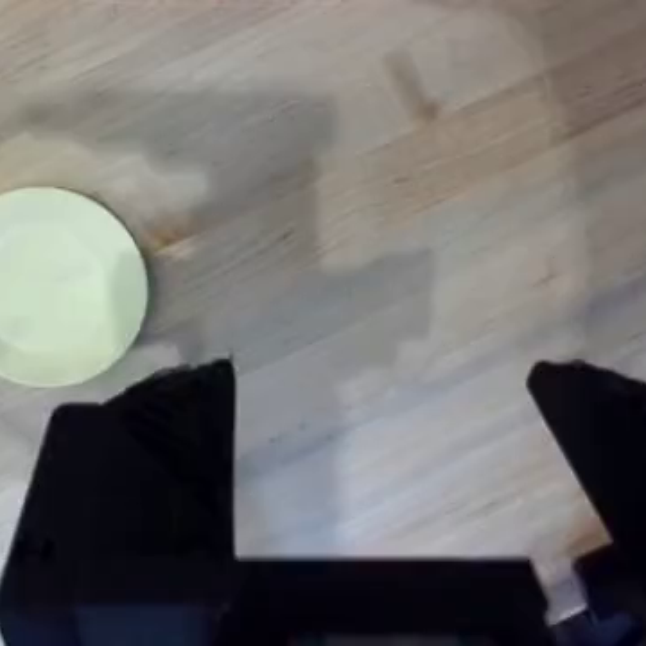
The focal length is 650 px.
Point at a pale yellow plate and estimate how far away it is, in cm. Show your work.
Location: (45, 289)
Edges: (43, 187), (43, 386)
Size in pixels = 386 − 187 = 199 px
Physical size ≈ 11.6 cm
Distance = focal length × physical size / size in pixels = 650 × 11.6 / 199 = 37.9 cm
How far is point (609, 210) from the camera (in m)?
0.410
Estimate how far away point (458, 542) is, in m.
0.446
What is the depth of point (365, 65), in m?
0.377
